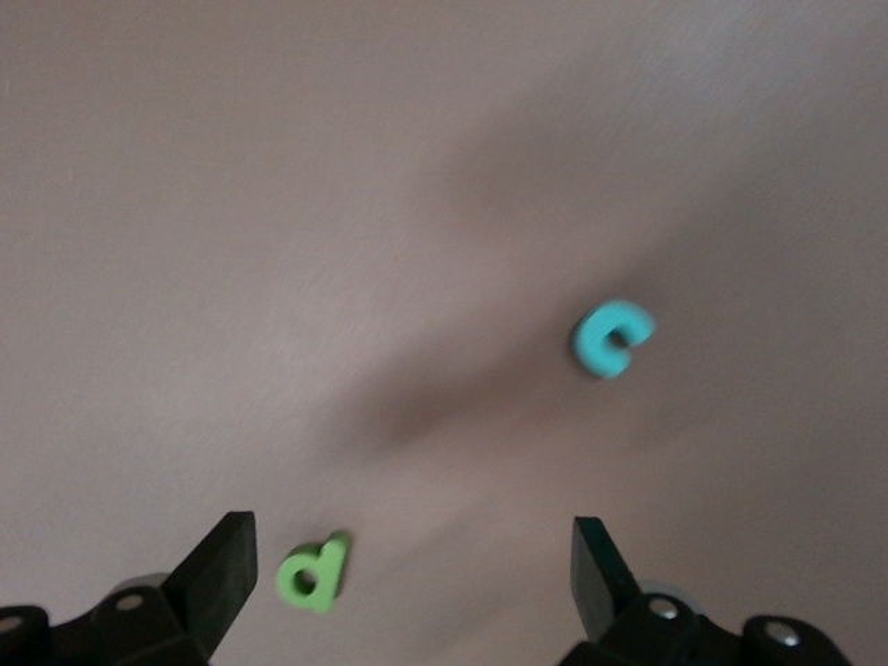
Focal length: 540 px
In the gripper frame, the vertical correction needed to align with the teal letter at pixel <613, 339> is 2.3 inches up.
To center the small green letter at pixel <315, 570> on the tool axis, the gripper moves 1.7 inches left and 1.4 inches down.
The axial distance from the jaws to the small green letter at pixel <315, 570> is 1.8 inches.
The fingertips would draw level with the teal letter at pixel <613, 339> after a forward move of 1.6 inches.
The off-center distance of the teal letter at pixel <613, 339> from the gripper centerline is 2.8 inches right.
